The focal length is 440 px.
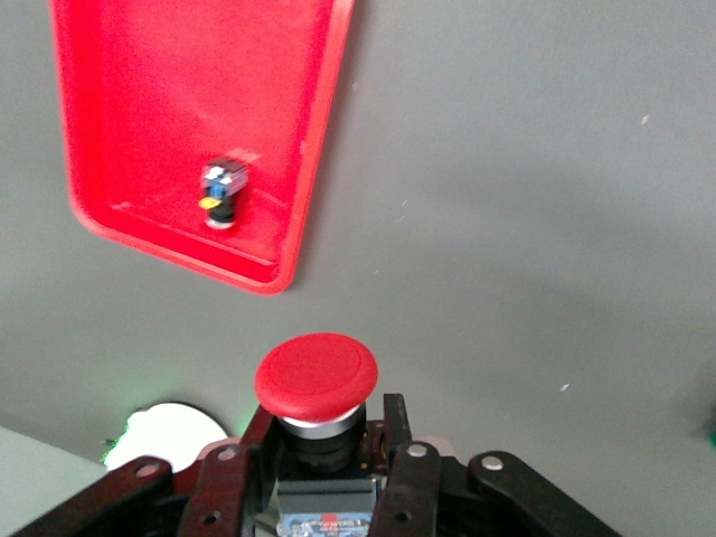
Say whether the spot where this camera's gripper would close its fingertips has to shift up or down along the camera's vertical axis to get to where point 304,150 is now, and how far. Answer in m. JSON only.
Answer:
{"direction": "up", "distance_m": 0.173}

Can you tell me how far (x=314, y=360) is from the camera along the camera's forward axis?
0.457 feet

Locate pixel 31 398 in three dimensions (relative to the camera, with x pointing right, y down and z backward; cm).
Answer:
(-55.6, 21.2, -72.5)

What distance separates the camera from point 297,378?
0.133m

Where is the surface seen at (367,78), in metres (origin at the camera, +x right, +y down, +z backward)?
(0.005, -0.170, -0.378)

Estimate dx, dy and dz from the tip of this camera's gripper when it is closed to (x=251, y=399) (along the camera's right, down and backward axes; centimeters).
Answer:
(-14.4, 11.5, -44.0)

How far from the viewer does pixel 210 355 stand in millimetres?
582

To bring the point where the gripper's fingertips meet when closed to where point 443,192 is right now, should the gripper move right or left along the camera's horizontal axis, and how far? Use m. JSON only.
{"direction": "right", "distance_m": 0.088}

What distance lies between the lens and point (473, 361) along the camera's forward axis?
492 mm

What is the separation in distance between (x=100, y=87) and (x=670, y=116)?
1.712 ft

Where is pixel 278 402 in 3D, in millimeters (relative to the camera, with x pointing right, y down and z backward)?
(-24, 38, -127)

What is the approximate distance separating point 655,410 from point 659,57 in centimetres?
35.5

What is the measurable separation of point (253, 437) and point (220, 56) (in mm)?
379

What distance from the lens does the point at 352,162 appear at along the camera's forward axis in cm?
41.7

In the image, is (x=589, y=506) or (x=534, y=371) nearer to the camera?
(x=534, y=371)

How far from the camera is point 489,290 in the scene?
1.466ft

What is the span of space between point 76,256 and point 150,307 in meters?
0.112

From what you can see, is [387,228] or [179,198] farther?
[179,198]

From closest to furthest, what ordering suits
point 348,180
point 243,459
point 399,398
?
point 243,459 → point 399,398 → point 348,180

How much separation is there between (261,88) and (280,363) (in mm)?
338

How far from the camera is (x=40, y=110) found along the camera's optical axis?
0.466m

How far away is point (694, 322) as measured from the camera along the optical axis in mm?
414

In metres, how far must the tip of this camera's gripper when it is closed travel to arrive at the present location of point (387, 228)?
0.298

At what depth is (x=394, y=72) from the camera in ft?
1.218

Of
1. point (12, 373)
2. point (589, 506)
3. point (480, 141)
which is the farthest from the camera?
point (12, 373)

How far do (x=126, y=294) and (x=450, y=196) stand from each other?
0.432 metres

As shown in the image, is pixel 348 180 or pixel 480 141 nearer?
pixel 480 141
